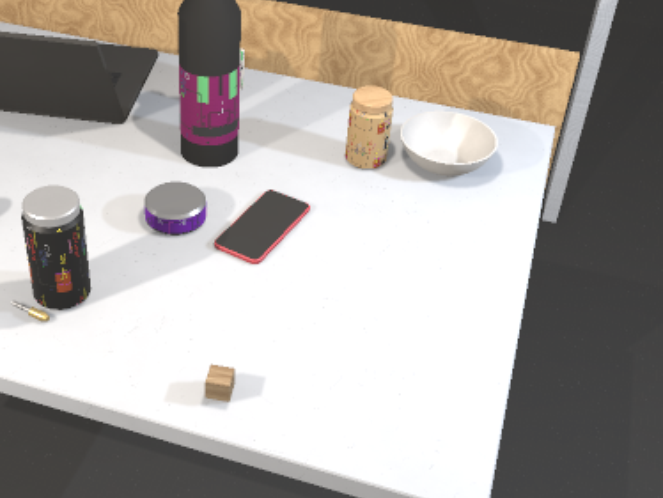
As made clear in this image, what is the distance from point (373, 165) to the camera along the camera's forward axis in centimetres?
147.2

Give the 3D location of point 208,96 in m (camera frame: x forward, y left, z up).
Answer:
(1.377, 0.174, 0.216)

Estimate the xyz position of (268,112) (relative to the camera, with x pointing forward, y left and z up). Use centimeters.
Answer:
(158.6, 10.2, 22.1)

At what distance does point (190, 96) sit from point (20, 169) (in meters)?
0.28

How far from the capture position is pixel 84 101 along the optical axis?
1.48 meters

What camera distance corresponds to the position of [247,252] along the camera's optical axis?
130.0cm

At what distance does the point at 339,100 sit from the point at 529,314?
111.9cm

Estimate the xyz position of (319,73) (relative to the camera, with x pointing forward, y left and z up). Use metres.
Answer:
(1.698, 0.020, 0.304)

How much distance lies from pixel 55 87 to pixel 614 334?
5.289 feet

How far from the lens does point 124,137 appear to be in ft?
4.93

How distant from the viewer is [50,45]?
133.6 centimetres

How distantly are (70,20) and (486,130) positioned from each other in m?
0.79

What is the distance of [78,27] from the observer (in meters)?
1.77

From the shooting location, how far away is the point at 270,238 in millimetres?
1327

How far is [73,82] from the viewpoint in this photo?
4.675 feet

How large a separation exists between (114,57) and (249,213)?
48.7cm

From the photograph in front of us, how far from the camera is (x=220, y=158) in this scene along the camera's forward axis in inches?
57.14
